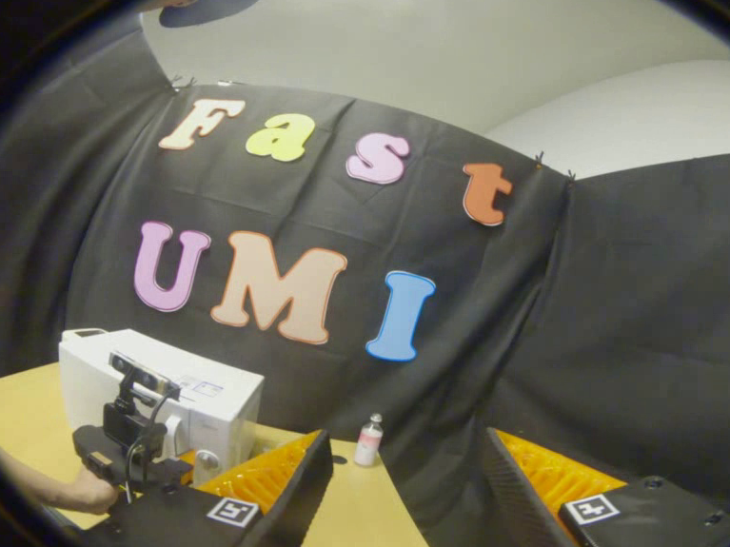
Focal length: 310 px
Is the surface at 602,467 farther from the camera than the surface at 373,201, or is it the other way around?
=> The surface at 373,201.
What's the z-distance of the surface at 439,477 from the camera? Roughly is fine.
=> 35 inches.
What's the 3D distance the surface at 344,279 to the surface at 373,201? Roughly is fine.
=> 12 inches.
Quick one: depth of the surface at 344,279? Roughly is fine.
=> 37 inches.
What's the depth to the surface at 366,162? Roughly is fine.
=> 39 inches.
What's the spatial distance between the surface at 366,162 and the surface at 475,392? Roughly is fine.
=> 39 inches.
